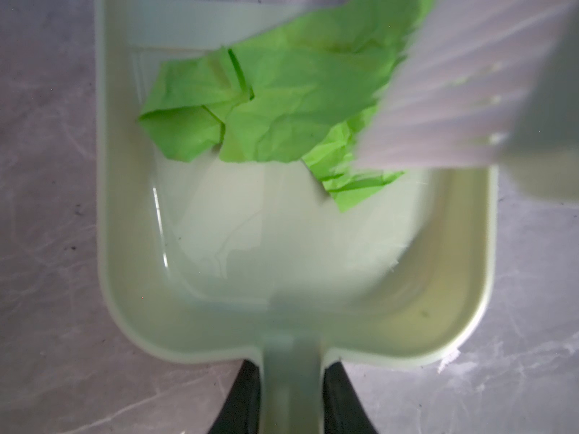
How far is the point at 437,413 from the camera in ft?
0.38

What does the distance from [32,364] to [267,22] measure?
0.17m

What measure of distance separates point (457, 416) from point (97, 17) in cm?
21.8

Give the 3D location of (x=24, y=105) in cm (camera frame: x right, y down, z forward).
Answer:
(-9.9, -3.9, 9.1)

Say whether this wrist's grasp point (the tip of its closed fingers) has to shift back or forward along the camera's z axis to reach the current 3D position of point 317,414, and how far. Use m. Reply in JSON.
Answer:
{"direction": "back", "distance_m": 0.021}

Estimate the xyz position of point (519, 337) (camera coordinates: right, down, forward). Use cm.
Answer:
(10.5, 5.1, 11.1)

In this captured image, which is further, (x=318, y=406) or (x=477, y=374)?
(x=477, y=374)

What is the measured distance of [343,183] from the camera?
0.301 ft

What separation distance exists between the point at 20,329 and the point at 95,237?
53mm

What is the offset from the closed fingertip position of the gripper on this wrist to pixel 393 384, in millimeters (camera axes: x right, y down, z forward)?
(48, 23, 19)

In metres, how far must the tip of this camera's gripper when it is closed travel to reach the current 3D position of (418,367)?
0.06

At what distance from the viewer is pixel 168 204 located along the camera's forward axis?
0.10 meters

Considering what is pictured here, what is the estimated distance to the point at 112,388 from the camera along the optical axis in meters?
0.11

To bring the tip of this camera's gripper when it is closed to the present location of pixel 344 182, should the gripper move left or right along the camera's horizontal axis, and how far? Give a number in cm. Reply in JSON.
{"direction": "right", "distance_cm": 2.1}

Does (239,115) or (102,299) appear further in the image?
(102,299)

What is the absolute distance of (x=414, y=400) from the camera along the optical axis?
115 millimetres

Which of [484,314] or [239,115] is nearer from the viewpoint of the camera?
[239,115]

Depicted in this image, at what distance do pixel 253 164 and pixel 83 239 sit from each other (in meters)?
0.07

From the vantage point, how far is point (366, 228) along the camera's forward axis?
0.10 m

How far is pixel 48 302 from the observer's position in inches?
4.11

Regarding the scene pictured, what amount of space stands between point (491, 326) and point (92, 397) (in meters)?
0.18

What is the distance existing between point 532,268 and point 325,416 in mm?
106

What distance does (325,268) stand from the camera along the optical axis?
0.330 ft

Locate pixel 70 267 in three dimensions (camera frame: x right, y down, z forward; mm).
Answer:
(-90, 19, 102)

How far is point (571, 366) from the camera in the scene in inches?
4.47
